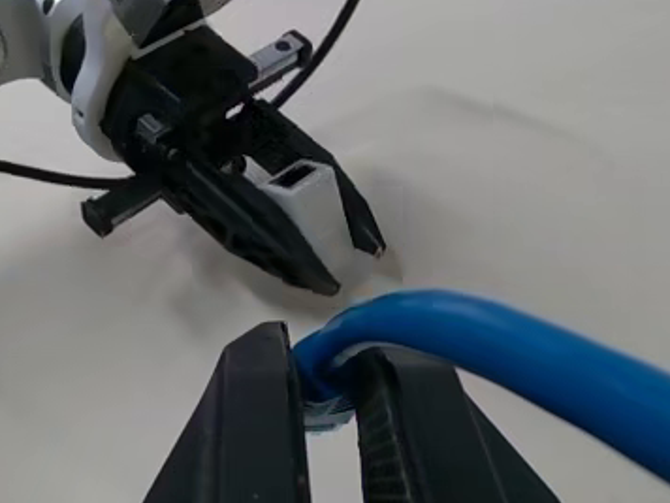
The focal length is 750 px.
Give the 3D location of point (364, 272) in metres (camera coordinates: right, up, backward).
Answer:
(0.010, -0.008, -0.276)

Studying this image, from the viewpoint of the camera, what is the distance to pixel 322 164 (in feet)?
0.853

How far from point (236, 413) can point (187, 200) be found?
0.199 m

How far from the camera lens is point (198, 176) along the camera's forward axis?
25.4 cm

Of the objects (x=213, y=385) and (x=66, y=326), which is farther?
(x=66, y=326)

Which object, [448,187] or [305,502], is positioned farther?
[448,187]

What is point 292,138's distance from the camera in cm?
27.9

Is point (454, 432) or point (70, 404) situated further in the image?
point (70, 404)

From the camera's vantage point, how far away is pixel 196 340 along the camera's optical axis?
0.273 meters

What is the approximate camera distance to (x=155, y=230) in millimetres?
346

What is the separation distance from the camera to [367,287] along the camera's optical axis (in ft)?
0.880

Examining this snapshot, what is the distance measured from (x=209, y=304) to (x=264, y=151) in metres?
0.063

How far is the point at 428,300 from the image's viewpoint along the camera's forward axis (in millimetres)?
70

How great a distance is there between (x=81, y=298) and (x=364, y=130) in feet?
0.498

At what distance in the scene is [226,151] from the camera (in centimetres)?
28.2

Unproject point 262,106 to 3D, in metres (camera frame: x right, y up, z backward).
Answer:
(-0.028, 0.055, -0.287)
